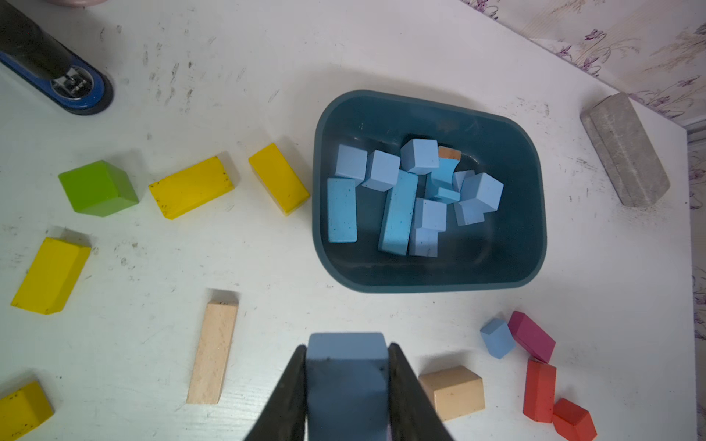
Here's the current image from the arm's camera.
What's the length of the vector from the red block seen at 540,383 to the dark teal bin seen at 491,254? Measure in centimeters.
15.4 cm
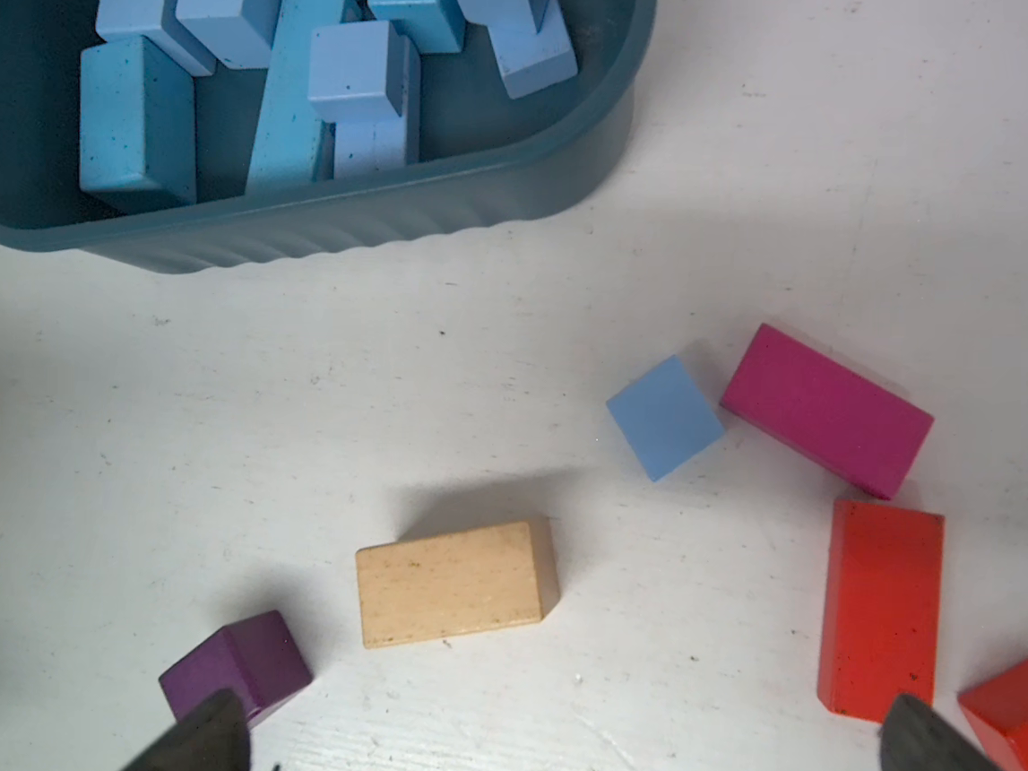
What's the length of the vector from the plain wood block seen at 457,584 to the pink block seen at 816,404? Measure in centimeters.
12.7 cm
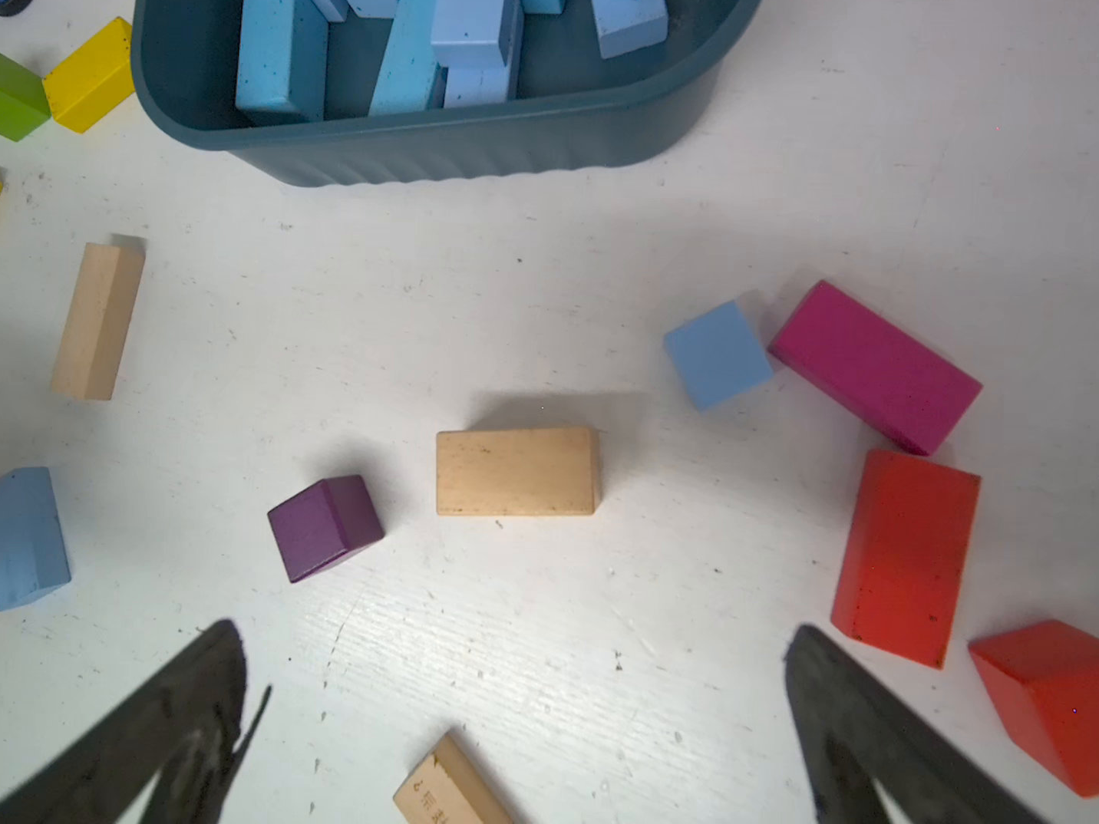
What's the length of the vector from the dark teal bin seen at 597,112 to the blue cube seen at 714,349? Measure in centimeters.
9.0 cm
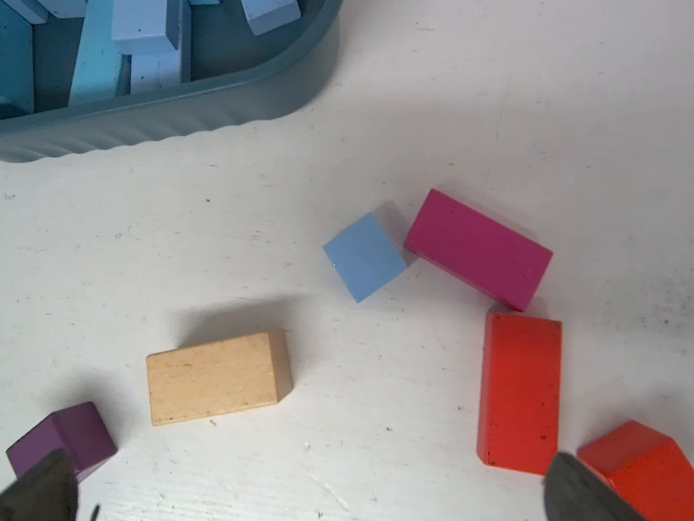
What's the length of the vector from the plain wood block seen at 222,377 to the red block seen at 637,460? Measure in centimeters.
16.7 cm
